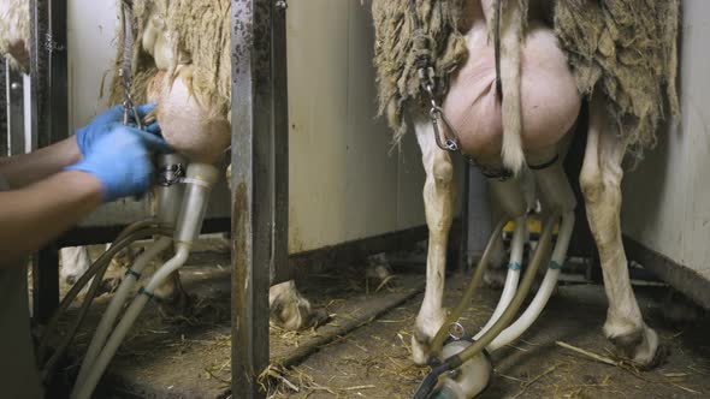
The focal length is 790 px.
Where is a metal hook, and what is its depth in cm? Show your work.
Location: (436, 124)
Edges: (432, 106), (453, 152)
Span in the image = √((453 - 432)² + (152 - 106)²) = 51 px
Physical span ≈ 7.8 cm
Distance from the camera = focal length × physical span / span in the image = 790 × 7.8 / 51 = 120.8 cm
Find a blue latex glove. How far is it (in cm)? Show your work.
Location: (122, 160)
Edges: (66, 170), (163, 140)
Span in the image = √((163 - 66)² + (170 - 140)²) = 102 px
Physical span ≈ 14.4 cm
Distance from the camera = focal length × physical span / span in the image = 790 × 14.4 / 102 = 111.5 cm
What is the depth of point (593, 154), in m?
1.251
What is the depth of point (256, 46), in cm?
112.2
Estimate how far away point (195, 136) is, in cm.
131.4
